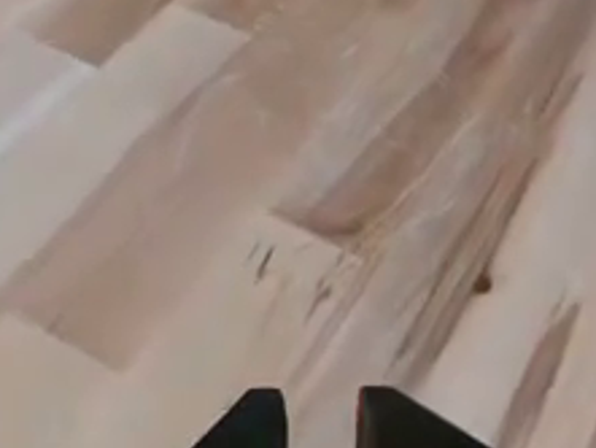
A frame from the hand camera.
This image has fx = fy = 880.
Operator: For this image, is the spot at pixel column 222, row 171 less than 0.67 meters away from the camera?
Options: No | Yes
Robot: Yes
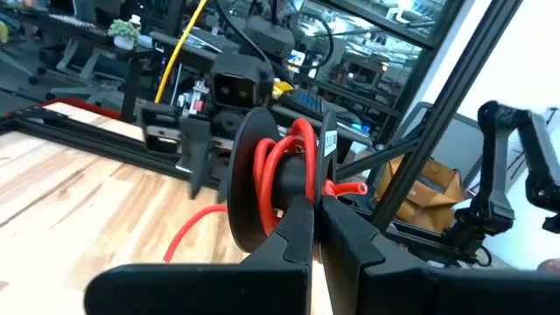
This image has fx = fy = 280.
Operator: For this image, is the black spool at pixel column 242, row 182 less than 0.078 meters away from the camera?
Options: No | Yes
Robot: No
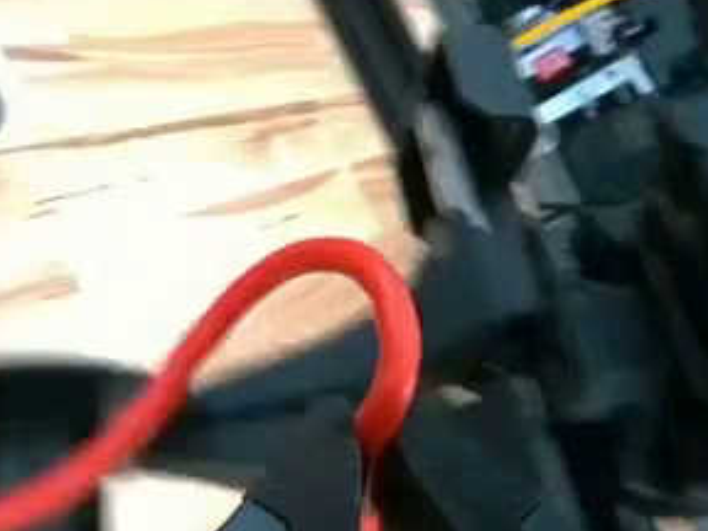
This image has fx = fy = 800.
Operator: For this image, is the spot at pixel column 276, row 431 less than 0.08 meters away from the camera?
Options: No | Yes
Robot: No
